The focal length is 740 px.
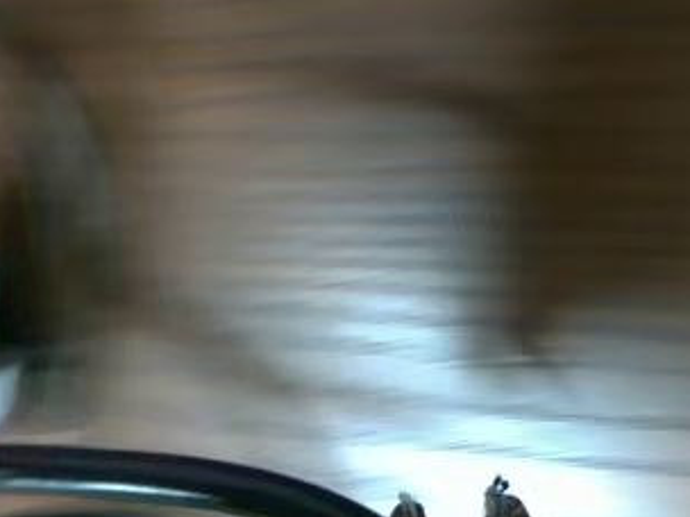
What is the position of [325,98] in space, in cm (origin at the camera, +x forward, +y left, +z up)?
(11.7, 0.3, 2.5)

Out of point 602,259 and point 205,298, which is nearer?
point 602,259

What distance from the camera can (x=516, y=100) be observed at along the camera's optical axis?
10.9cm

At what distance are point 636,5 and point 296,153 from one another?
2.18 inches

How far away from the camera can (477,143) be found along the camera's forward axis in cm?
11.2

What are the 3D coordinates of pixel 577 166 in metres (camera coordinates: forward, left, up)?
(0.108, -0.035, 0.014)

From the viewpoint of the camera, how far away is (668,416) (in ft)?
0.37

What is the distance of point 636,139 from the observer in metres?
0.10

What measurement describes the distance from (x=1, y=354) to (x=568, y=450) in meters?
0.11

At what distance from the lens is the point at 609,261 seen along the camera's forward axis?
11.0 cm

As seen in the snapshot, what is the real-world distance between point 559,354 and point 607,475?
0.02 metres

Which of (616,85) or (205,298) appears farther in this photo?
(205,298)

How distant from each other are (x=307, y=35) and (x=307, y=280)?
0.127ft

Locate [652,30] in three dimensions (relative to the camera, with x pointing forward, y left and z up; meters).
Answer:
(0.101, -0.043, 0.032)

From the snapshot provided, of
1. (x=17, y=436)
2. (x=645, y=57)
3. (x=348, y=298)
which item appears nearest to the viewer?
(x=645, y=57)

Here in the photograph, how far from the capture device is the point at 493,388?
0.12 meters

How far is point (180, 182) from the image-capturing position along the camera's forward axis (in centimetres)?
12.8

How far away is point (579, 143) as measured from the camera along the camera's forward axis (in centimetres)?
10.8

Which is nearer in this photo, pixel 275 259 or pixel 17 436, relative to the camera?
pixel 275 259

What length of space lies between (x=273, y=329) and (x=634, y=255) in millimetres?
61

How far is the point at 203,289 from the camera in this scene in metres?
0.13

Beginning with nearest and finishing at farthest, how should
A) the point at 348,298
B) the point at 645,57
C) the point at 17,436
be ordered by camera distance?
the point at 645,57 < the point at 348,298 < the point at 17,436
